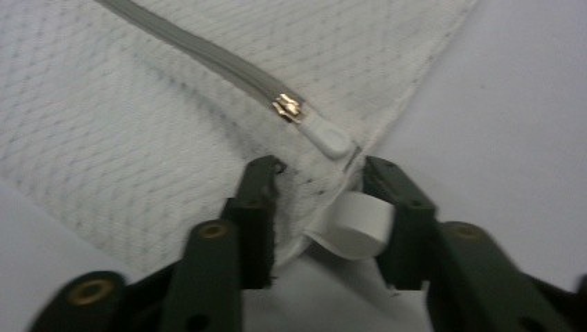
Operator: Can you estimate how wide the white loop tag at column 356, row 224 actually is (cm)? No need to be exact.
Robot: 2 centimetres
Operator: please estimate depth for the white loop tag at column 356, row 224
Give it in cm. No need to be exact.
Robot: 8 centimetres
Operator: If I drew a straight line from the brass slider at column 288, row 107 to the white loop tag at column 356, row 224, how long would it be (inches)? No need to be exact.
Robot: 2 inches
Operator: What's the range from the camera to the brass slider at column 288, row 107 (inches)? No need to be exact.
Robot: 4 inches
